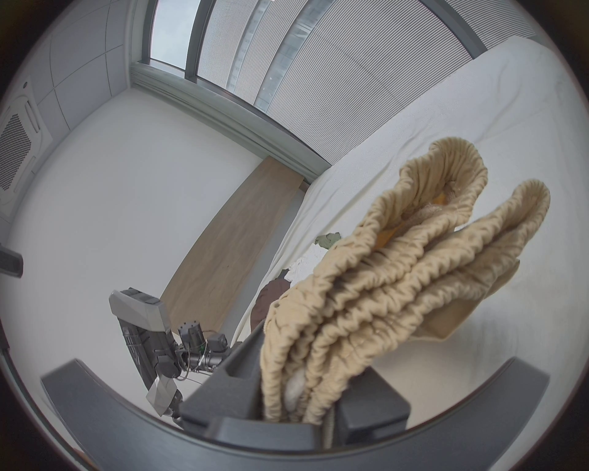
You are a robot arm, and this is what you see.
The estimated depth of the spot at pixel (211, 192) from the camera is 108 centimeters.
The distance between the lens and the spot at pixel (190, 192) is 100 centimeters.
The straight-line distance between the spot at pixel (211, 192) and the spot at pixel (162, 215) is 39 centimeters.
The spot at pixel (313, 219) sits 84 centimeters from the camera.
